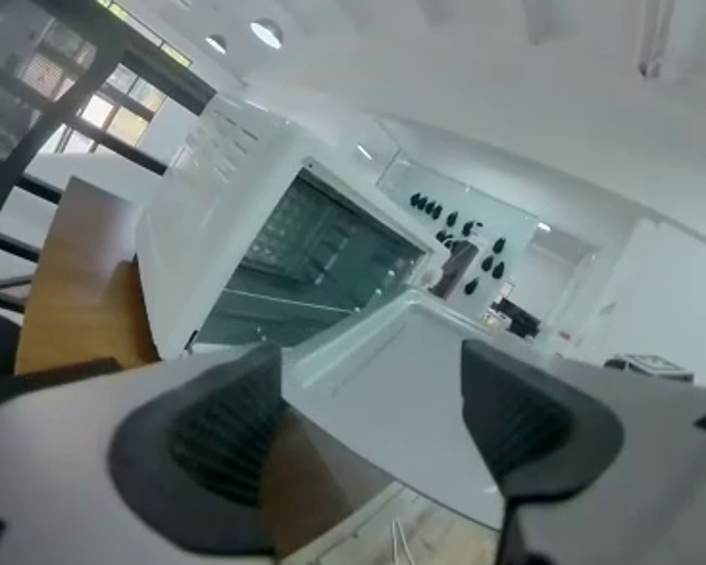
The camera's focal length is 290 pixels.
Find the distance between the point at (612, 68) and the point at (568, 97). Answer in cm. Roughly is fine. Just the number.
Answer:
58
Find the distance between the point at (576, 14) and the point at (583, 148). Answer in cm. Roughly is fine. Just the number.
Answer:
135
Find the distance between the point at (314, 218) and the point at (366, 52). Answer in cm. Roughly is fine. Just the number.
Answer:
428
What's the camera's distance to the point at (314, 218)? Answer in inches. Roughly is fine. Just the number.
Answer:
23
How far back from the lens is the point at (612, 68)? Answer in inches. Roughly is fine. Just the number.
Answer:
62
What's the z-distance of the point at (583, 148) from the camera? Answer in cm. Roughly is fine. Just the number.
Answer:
176
